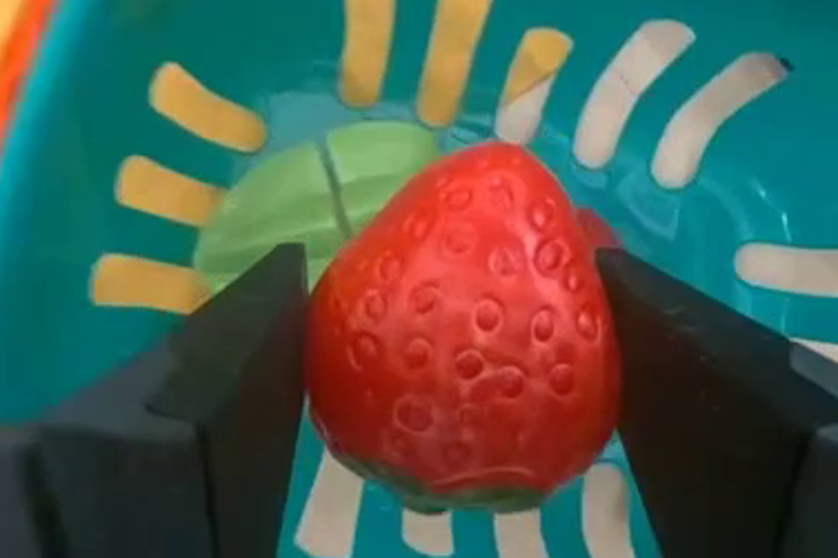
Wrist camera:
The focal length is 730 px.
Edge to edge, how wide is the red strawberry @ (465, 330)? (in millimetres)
39 millimetres.
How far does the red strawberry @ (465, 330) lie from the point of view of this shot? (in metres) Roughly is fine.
0.09 metres.
